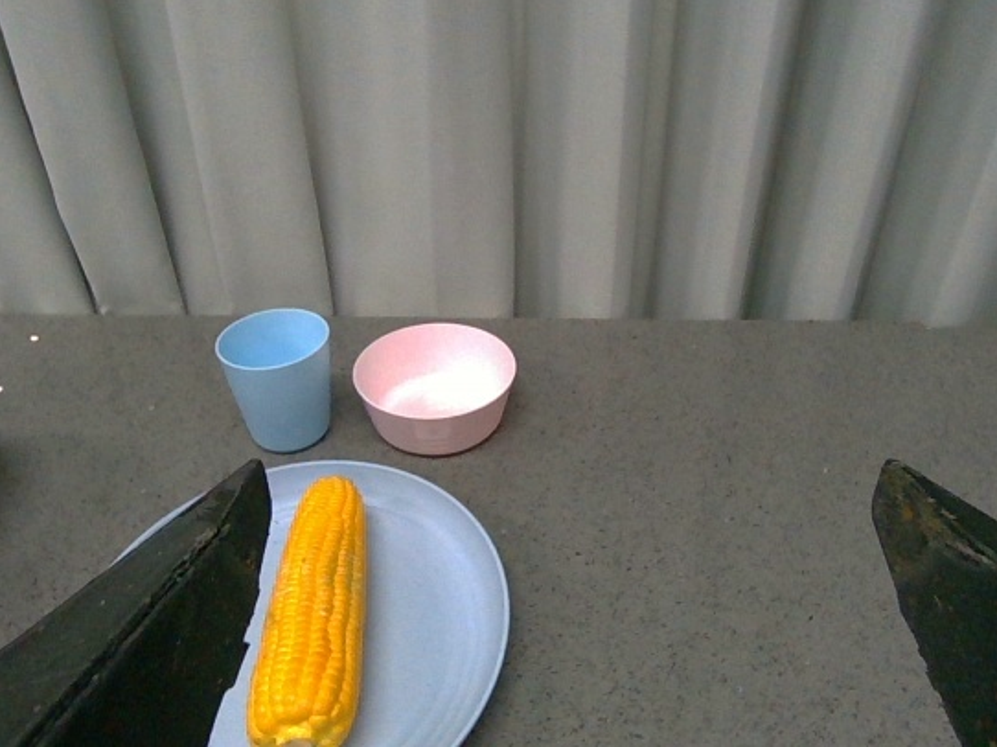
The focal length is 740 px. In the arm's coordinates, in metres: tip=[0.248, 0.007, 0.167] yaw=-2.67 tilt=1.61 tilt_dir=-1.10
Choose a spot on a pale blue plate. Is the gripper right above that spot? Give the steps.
Pale blue plate: pixel (440, 602)
Where the gripper would land: below the image
Offset right in the image ~ -0.048 m
Offset up in the image ~ 0.206 m
Image right, in the arm's axes = (cos(yaw), sin(yaw)) = (cos(-2.67), sin(-2.67)) = (-0.891, -0.454)
Image up, in the arm's axes = (-sin(yaw), cos(yaw)) = (0.454, -0.891)
Move = offset right * image right + offset up * image up = -0.048 * (-0.891, -0.454) + 0.206 * (0.454, -0.891) = (0.136, -0.162) m
New position = tip + move = (0.248, 0.007) + (0.136, -0.162) = (0.384, -0.155) m
Distance to move = sqrt(0.136**2 + (-0.162)**2) = 0.212 m
Lined up (within 0.02 m)? 0.212 >= 0.02, so no
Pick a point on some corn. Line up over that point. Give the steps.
Corn: pixel (308, 609)
Where the gripper would land: below the image
Offset right in the image ~ -0.106 m
Offset up in the image ~ 0.165 m
Image right, in the arm's axes = (cos(yaw), sin(yaw)) = (cos(-2.67), sin(-2.67)) = (-0.891, -0.454)
Image up, in the arm's axes = (-sin(yaw), cos(yaw)) = (0.454, -0.891)
Move = offset right * image right + offset up * image up = -0.106 * (-0.891, -0.454) + 0.165 * (0.454, -0.891) = (0.169, -0.099) m
New position = tip + move = (0.248, 0.007) + (0.169, -0.099) = (0.417, -0.092) m
Distance to move = sqrt(0.169**2 + (-0.099)**2) = 0.196 m
Lined up before moving (within 0.02 m)? 0.196 >= 0.02, so no
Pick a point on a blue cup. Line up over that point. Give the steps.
Blue cup: pixel (273, 376)
Where the gripper would land: below the image
Offset right in the image ~ -0.163 m
Offset up in the image ~ 0.328 m
Image right, in the arm's axes = (cos(yaw), sin(yaw)) = (cos(-2.67), sin(-2.67)) = (-0.891, -0.454)
Image up, in the arm's axes = (-sin(yaw), cos(yaw)) = (0.454, -0.891)
Move = offset right * image right + offset up * image up = -0.163 * (-0.891, -0.454) + 0.328 * (0.454, -0.891) = (0.294, -0.218) m
New position = tip + move = (0.248, 0.007) + (0.294, -0.218) = (0.542, -0.211) m
Distance to move = sqrt(0.294**2 + (-0.218)**2) = 0.366 m
Lined up before moving (within 0.02 m)? 0.366 >= 0.02, so no
